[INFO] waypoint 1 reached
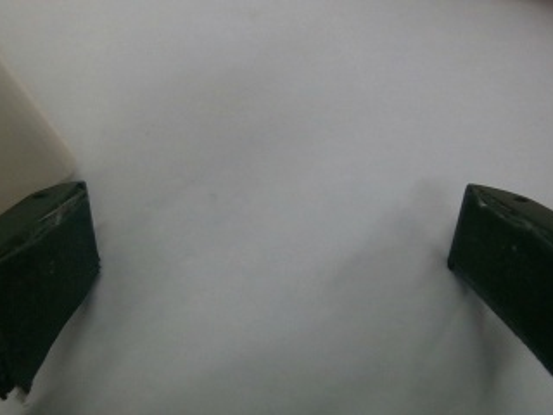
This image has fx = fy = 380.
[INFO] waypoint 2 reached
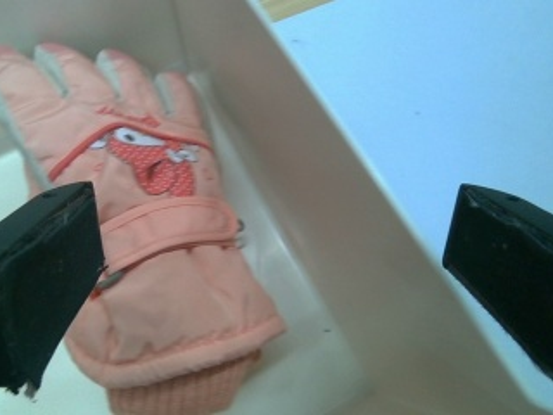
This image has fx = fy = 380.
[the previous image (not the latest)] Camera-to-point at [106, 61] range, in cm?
about 12.0 centimeters
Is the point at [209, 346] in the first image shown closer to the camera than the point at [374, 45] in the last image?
yes
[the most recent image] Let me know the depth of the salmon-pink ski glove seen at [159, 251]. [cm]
about 16.9 centimeters
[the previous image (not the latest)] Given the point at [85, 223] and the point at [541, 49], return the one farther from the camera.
the point at [541, 49]
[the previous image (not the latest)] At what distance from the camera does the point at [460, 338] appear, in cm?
about 8.8 centimeters
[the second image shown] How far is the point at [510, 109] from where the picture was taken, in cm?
about 30.9 centimeters
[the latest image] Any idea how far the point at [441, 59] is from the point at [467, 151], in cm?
about 8.7 centimeters
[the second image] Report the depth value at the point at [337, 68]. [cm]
about 31.2 centimeters
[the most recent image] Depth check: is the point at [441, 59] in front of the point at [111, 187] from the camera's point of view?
no
